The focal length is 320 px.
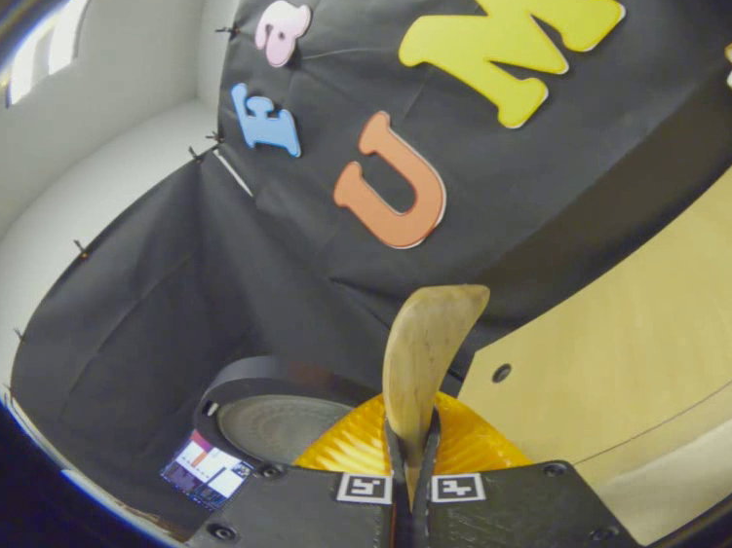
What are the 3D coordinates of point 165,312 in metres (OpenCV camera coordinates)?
(-0.749, 0.160, 1.007)

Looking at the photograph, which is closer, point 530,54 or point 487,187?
point 530,54

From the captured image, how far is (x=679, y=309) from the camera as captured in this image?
0.282 m

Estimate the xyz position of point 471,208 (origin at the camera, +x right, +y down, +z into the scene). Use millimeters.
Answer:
(216, -156, 630)

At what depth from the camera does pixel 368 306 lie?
1.039 meters

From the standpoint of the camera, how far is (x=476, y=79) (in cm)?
44.3

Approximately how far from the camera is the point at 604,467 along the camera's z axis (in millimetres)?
228

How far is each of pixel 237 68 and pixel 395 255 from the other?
2.822 ft

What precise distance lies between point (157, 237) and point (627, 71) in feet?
4.615

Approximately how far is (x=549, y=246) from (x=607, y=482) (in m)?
0.518

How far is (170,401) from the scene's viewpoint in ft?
3.327

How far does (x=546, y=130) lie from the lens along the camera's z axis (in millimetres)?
438

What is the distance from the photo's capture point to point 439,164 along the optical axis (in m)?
0.615

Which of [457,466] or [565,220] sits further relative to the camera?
[565,220]

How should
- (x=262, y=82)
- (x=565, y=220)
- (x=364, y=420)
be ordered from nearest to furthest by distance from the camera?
(x=364, y=420) < (x=565, y=220) < (x=262, y=82)

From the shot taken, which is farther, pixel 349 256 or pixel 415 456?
pixel 349 256

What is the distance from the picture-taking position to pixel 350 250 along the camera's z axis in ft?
3.089

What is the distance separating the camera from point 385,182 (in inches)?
28.48

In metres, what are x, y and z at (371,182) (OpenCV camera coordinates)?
(0.011, -0.251, 0.748)

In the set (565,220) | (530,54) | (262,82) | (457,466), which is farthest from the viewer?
(262,82)

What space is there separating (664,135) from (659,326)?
1.173ft

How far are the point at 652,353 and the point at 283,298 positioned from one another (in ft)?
3.305

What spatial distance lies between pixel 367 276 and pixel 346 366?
36.5 centimetres
